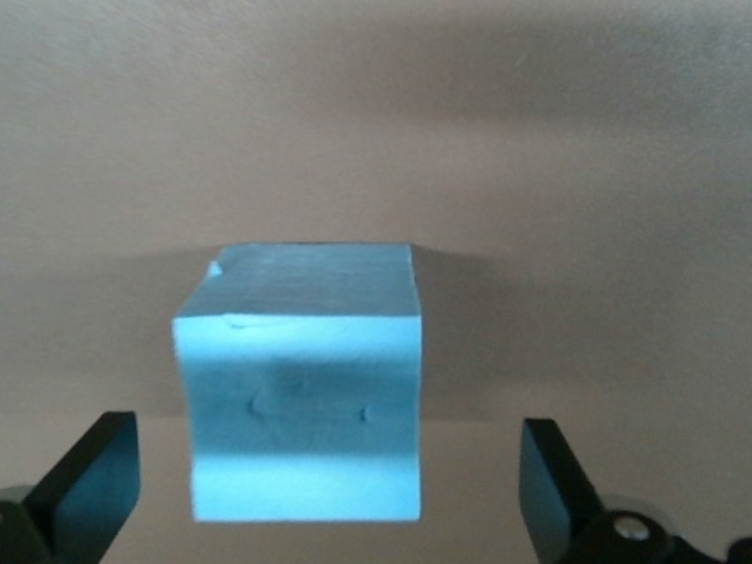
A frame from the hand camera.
Question: The blue block at (296, 338) — how wide is it in reality?
Answer: Roughly 5.8 cm.

Question: What depth would a depth sensor at the camera report for the blue block at (296, 338)?
Answer: It's roughly 15.7 cm from the lens.

